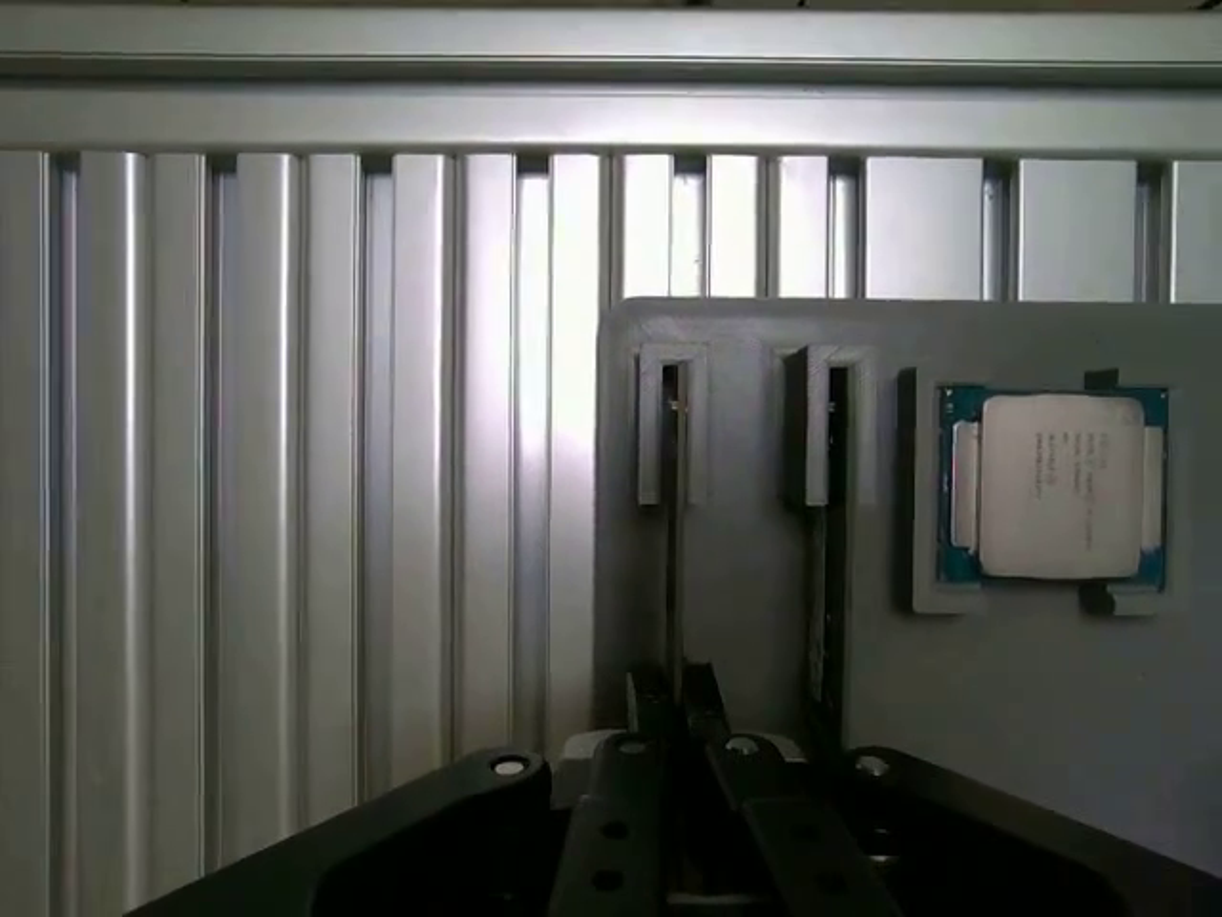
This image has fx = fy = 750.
Quick one: is the processor chip under 7cm wide? (yes/no)
Yes.
Along the viewing direction, how far away is the processor chip? In centimeters, please. Digits only.
17.0
